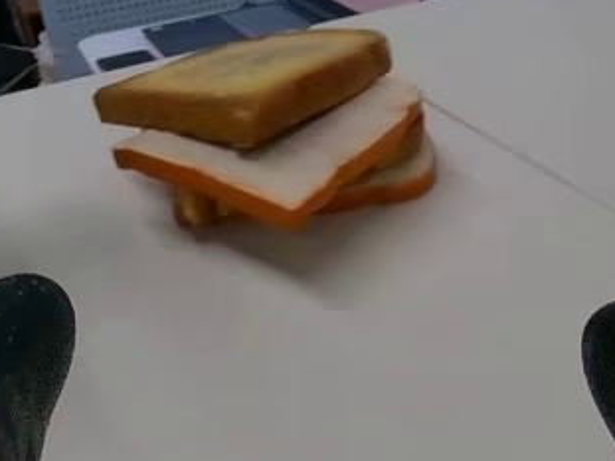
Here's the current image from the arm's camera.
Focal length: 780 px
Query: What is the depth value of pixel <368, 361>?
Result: 29.5 cm.
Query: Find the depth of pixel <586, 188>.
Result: 40.1 cm.
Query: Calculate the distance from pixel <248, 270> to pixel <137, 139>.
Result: 8.5 cm.
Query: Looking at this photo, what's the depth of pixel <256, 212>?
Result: 32.8 cm.
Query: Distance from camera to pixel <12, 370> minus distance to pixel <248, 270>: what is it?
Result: -27.6 cm.
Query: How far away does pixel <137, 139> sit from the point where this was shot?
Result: 37.5 cm.
